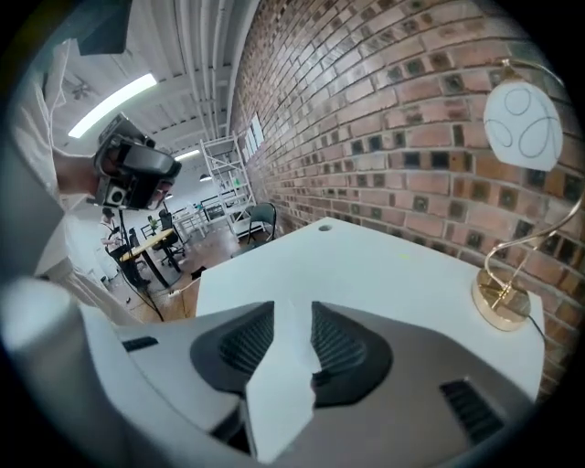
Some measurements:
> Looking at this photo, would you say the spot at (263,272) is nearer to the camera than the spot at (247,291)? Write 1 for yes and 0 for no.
0
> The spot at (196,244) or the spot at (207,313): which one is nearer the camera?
the spot at (207,313)
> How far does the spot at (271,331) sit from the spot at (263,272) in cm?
30.6 cm
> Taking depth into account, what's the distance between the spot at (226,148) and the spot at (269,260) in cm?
321.8 cm
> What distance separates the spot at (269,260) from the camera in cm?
44.4 cm
